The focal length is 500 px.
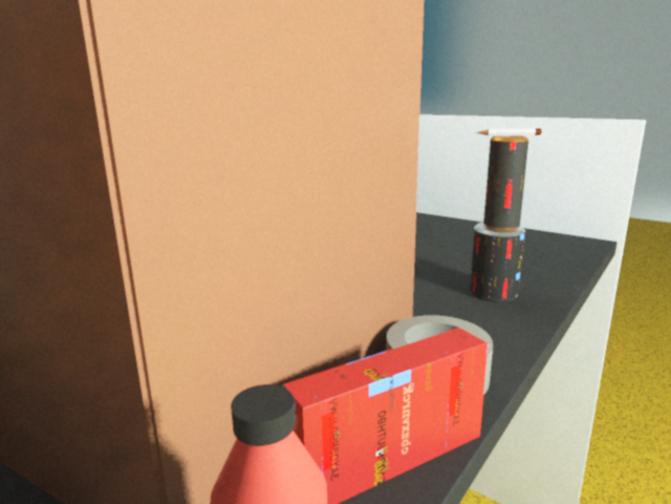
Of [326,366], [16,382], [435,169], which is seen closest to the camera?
[16,382]

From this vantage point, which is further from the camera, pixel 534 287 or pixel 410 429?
pixel 534 287

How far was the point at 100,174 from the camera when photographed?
0.855 feet

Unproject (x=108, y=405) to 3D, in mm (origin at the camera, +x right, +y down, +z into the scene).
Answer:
(-147, 100, 324)

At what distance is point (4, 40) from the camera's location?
0.27 m

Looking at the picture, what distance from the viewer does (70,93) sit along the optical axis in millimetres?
254

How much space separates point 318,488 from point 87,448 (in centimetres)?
20.2

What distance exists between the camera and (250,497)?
0.23m

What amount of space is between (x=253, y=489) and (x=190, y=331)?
4.79 inches

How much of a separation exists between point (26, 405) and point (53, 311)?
117 millimetres

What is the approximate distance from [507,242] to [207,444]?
1.735ft

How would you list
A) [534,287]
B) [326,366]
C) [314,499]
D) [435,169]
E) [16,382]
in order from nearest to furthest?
[314,499], [16,382], [326,366], [534,287], [435,169]

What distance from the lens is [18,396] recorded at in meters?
0.39

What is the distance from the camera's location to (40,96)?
0.878 ft

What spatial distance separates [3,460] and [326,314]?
31.6 centimetres

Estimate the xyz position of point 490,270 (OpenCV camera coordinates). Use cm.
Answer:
(23.1, 2.7, 74.7)

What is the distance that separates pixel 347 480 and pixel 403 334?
7.97 inches

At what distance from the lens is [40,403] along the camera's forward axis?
0.38m

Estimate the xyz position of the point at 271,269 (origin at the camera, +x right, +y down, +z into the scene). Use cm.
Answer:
(-5.0, 1.3, 38.7)

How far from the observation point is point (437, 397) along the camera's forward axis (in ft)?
1.40

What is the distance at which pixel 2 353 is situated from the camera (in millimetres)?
384

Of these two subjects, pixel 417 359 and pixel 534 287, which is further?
pixel 534 287
